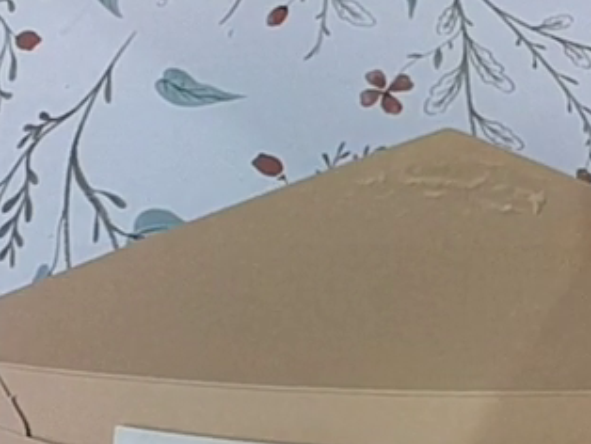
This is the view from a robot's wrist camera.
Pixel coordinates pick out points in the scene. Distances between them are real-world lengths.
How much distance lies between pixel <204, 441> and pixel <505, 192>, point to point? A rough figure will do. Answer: 3 in.
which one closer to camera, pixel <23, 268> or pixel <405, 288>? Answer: Pixel <405, 288>.
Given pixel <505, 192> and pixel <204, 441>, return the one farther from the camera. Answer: Pixel <204, 441>.
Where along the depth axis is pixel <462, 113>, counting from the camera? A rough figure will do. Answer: 6 in.
